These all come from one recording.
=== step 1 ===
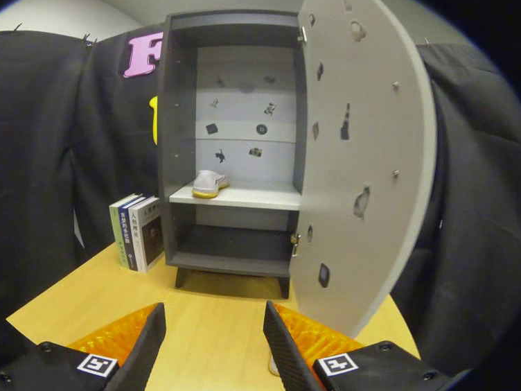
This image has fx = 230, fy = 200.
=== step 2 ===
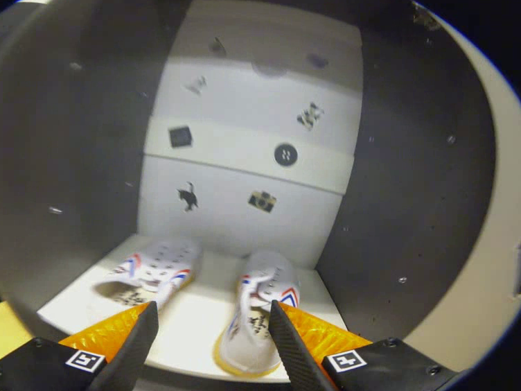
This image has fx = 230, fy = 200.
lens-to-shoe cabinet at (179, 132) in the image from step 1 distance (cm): 57.4
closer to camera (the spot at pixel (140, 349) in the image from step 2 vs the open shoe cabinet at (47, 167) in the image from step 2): spot at pixel (140, 349) in the image from step 2
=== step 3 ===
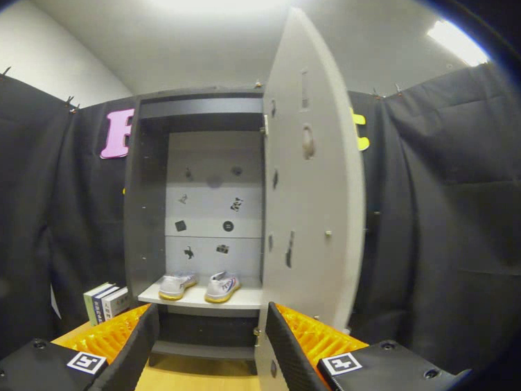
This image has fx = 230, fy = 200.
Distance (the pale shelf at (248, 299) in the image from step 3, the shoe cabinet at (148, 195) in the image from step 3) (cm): 43.5
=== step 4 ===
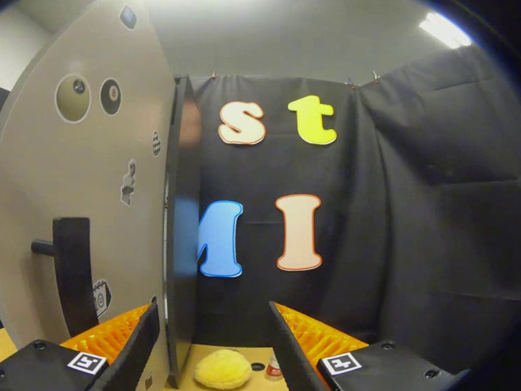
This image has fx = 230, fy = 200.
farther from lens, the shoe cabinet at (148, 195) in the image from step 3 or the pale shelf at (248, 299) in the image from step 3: shoe cabinet
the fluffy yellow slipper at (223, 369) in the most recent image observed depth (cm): 42.9
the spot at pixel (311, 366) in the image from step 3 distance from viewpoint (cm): 6.7
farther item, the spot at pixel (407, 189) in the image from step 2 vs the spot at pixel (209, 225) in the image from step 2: spot at pixel (209, 225) in the image from step 2
